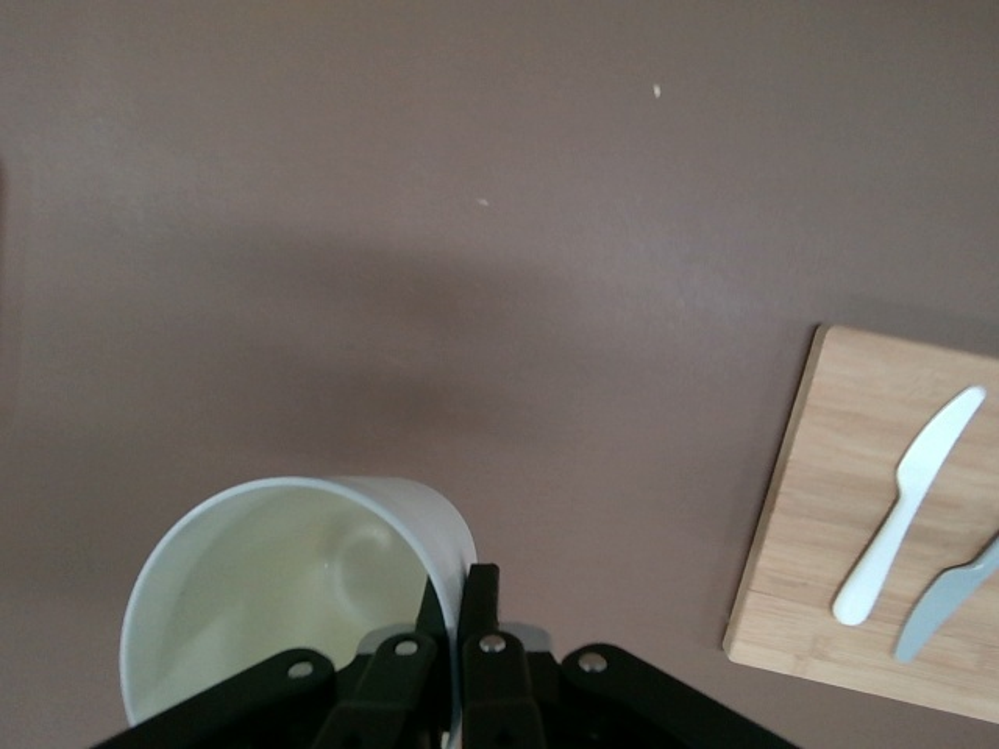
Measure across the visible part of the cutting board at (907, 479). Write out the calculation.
Physical span: about 23.5 cm
Edges: (859, 690), (937, 348)
Span in the image = sqrt((937 - 859)^2 + (690 - 348)^2) = 351 px
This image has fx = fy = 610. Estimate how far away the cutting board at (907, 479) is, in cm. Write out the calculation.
Distance = focal length * physical span / span in the image = 610 * 23.5 / 351 = 40.8 cm
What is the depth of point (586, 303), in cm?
39.0
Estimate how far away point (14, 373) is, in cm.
42.5
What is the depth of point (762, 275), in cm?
38.0
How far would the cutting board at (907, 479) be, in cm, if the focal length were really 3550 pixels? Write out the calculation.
Distance = focal length * physical span / span in the image = 3550 * 23.5 / 351 = 237.7 cm
